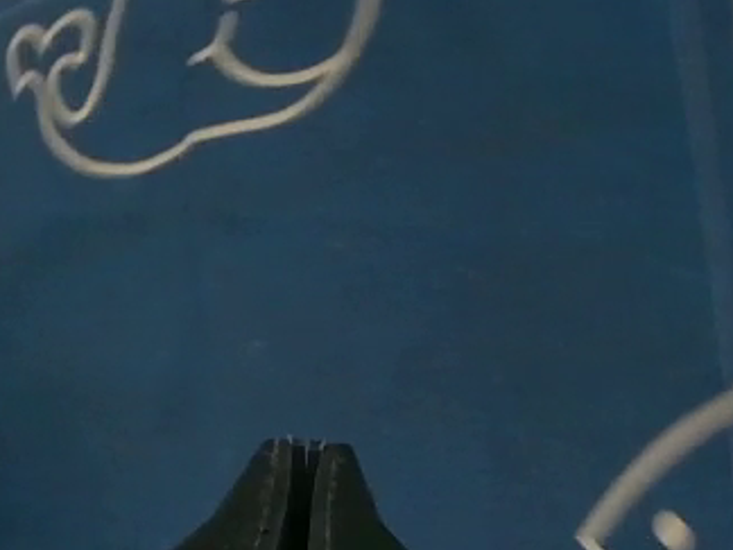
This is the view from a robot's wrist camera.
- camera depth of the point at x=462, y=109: 345 millimeters.
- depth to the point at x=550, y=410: 315 millimeters.
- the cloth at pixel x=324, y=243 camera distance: 371 millimeters.
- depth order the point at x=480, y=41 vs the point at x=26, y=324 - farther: The point at x=26, y=324.
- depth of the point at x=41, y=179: 464 millimeters.
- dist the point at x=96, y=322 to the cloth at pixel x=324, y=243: 138 millimeters.
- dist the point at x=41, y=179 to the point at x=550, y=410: 295 millimeters.
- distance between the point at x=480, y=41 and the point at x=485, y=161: 46 millimeters.
